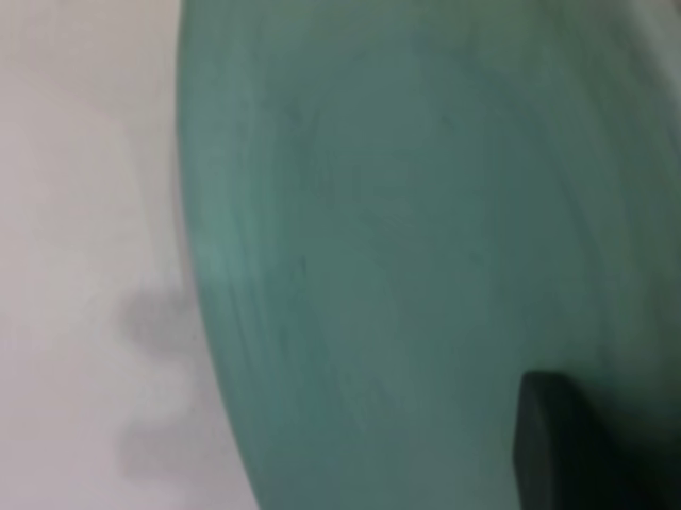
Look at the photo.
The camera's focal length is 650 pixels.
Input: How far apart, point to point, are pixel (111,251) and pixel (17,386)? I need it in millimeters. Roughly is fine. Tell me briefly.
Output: roughly 75mm
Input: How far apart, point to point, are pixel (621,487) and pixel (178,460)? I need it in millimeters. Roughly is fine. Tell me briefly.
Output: roughly 275mm
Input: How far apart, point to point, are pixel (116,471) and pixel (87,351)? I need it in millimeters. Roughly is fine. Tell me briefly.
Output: roughly 60mm
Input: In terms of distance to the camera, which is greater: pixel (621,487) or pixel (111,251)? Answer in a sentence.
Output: My answer is pixel (111,251).
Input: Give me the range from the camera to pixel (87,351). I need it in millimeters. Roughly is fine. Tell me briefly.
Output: 315mm.
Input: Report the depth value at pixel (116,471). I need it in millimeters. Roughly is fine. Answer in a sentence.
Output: The depth is 317mm.
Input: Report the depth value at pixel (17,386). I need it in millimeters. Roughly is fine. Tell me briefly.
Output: 305mm or so.
